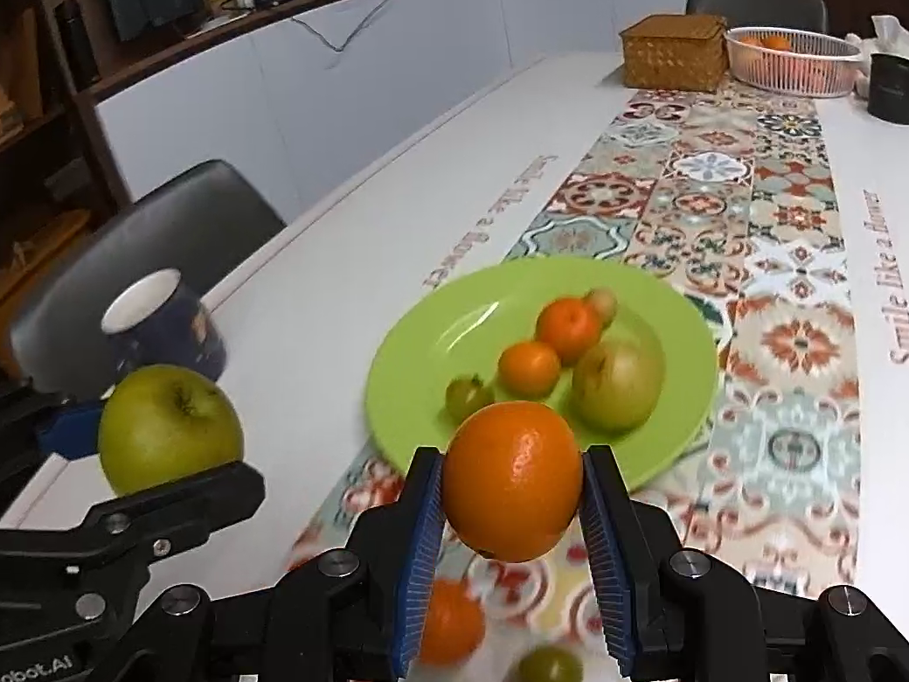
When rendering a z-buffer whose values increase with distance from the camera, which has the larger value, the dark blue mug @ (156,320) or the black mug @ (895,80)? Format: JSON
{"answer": "the black mug"}

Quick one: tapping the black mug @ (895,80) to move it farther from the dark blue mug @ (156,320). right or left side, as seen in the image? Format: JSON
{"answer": "left"}

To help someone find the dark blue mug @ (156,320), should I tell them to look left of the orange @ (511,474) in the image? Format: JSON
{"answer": "yes"}

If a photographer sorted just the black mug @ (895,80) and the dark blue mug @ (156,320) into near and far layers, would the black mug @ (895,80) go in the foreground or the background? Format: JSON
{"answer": "the background"}

